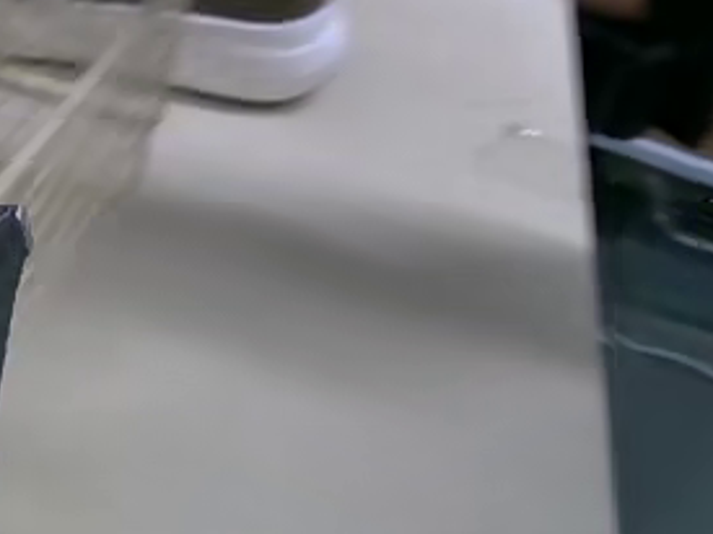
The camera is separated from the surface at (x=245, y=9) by 454 mm.
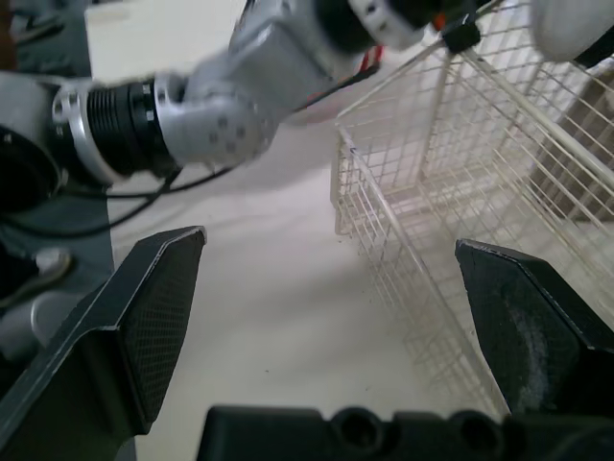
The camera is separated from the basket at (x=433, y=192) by 301 mm.
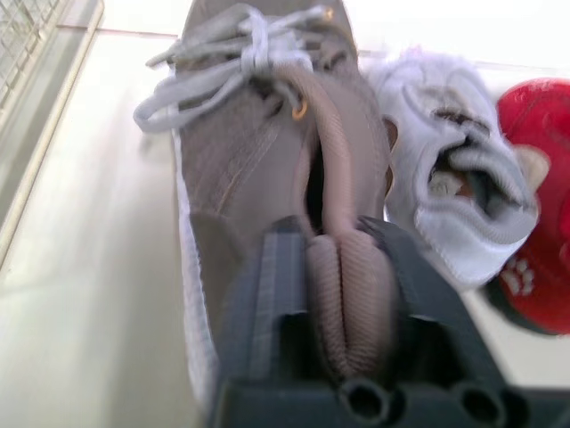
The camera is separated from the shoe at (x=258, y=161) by 109 mm.
